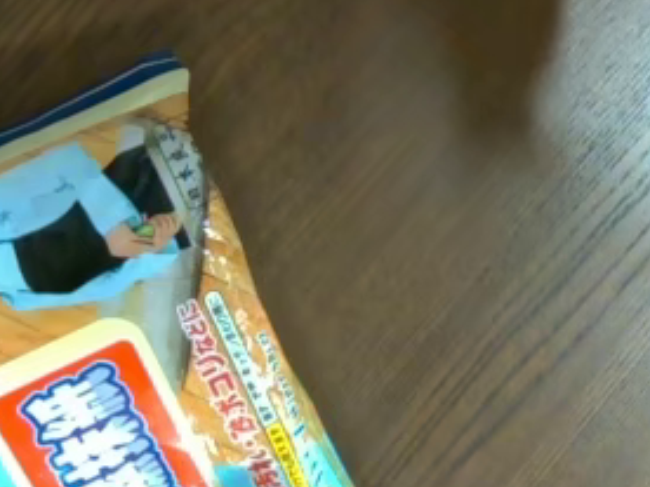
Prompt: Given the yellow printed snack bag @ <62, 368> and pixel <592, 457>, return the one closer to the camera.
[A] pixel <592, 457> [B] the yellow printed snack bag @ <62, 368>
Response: B

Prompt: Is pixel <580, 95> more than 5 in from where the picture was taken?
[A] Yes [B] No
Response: A

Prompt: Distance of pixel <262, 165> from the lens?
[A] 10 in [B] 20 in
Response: A

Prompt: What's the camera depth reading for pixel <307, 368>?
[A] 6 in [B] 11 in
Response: B

